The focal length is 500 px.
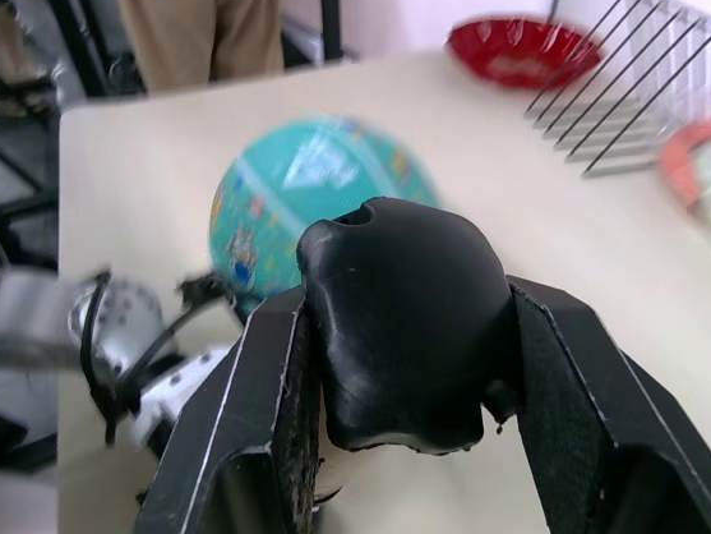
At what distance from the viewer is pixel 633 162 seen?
1.903 ft

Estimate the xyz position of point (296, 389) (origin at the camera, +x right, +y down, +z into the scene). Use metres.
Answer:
(-0.008, 0.017, 0.070)

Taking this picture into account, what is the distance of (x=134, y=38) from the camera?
111.5 cm

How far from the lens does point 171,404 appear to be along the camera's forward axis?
280 mm

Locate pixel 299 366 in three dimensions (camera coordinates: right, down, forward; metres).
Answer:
(-0.008, 0.014, 0.072)

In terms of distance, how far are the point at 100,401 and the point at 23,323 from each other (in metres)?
0.072

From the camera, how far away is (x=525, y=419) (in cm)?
8.1

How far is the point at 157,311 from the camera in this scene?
0.342 metres

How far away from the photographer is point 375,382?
7.4 cm

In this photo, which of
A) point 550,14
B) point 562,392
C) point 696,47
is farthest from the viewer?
point 550,14

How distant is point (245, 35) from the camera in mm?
1215

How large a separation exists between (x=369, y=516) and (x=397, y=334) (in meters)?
0.284

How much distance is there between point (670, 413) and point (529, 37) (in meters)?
0.868

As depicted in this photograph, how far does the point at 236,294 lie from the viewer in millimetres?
332

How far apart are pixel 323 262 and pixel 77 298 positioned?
0.998ft

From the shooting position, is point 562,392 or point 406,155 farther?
point 406,155

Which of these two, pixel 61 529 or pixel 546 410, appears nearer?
pixel 546 410

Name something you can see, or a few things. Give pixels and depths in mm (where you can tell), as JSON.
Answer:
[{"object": "black T-handle", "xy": [398, 326], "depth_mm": 77}, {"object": "person", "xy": [202, 13]}]
